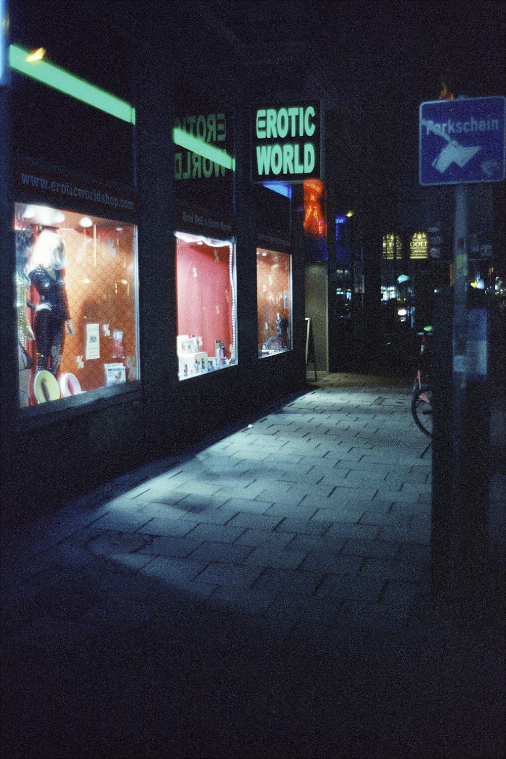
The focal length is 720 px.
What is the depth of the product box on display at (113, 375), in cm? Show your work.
Edges: (114, 362), (114, 385)
True size ~ 24.3 cm
Size in the image = 385 - 362 = 23 px
Depth = focal length * true size / size in the image = 720 * 24.3 / 23 = 760.7 cm
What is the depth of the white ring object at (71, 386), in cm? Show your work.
Edges: (69, 372), (69, 396)
True size ~ 23.5 cm
Size in the image = 396 - 372 = 24 px
Depth = focal length * true size / size in the image = 720 * 23.5 / 24 = 705.0 cm
